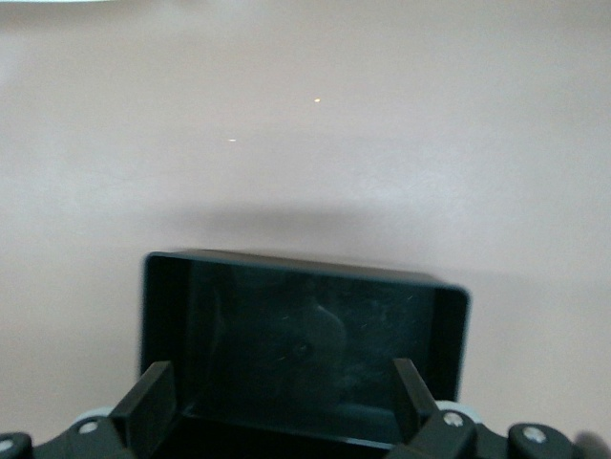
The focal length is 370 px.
### How far into the scene is the point at column 232, row 341, counting from the camera? Tell me briefly.
Looks like 47.2 cm.

### How long would a straight line from the point at column 21, row 168 to the point at column 388, row 238 be? Tell me briefly.
Around 50.0 cm.

### What's the depth to the point at column 52, row 80? Tell me briefly.
Estimated at 48.8 cm.

### Where along the depth axis is the point at column 21, row 168, counting from the camera? Tell me briefly.
About 50.0 cm.

